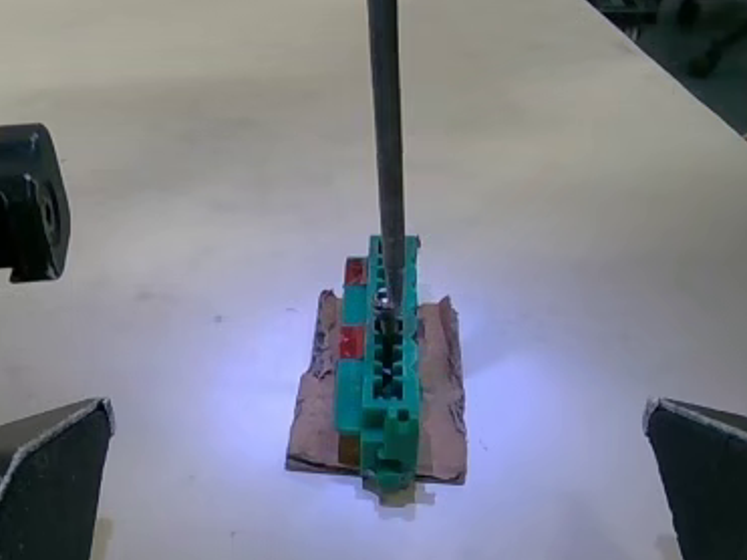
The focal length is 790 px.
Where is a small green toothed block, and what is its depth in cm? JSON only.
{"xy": [379, 379], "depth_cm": 12.2}
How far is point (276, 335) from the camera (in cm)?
14.9
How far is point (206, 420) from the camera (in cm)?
13.5
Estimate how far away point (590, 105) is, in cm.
21.2
